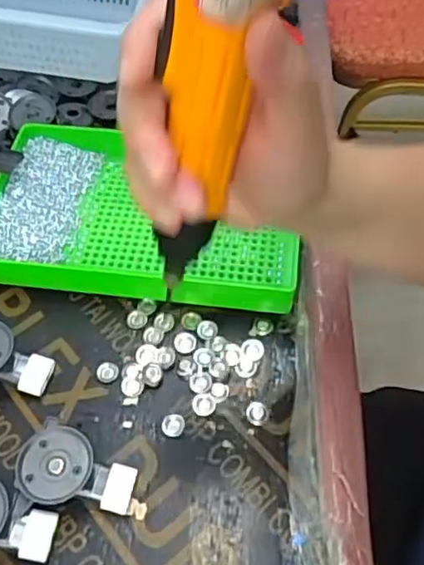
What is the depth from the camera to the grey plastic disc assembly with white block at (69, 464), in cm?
36.6
